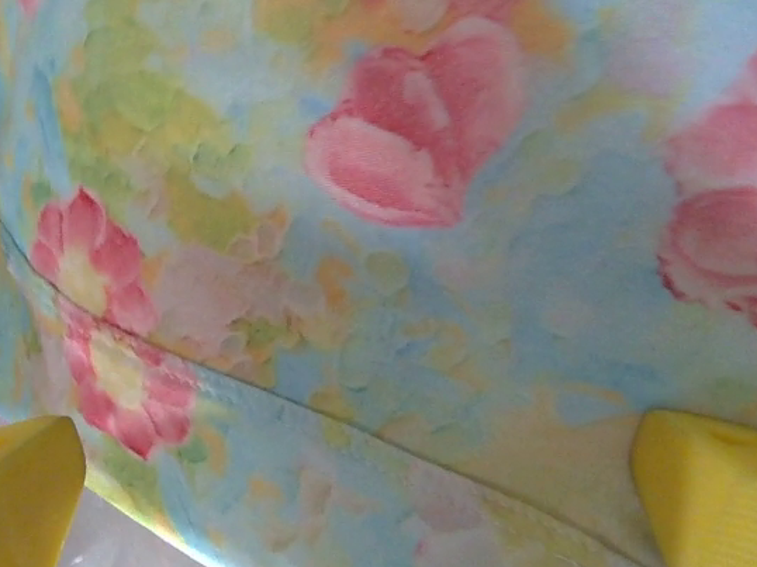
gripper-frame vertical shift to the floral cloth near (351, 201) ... 1.3 inches up.
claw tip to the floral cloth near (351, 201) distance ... 1.6 inches.
